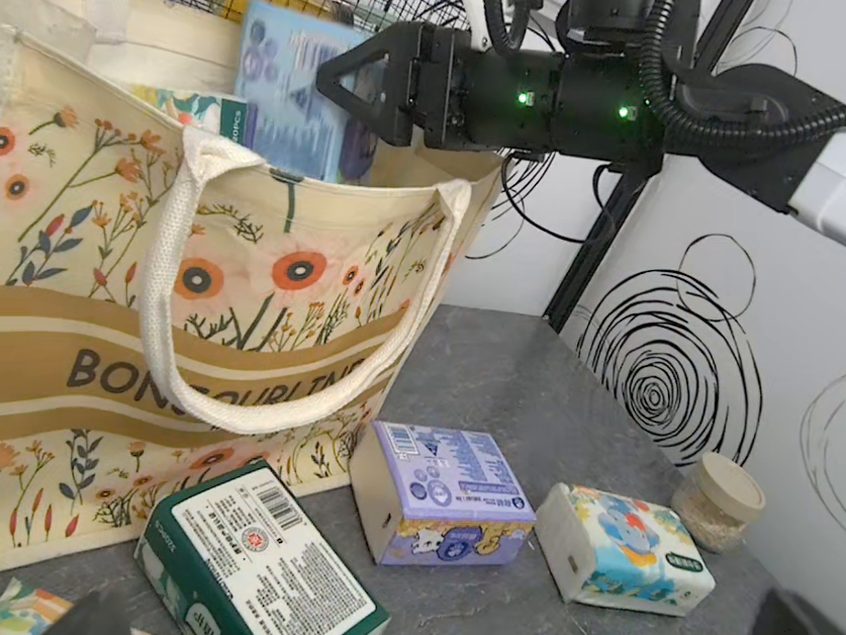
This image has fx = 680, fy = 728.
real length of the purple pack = 5.7 inches.
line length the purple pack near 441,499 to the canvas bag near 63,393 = 11.4 inches.
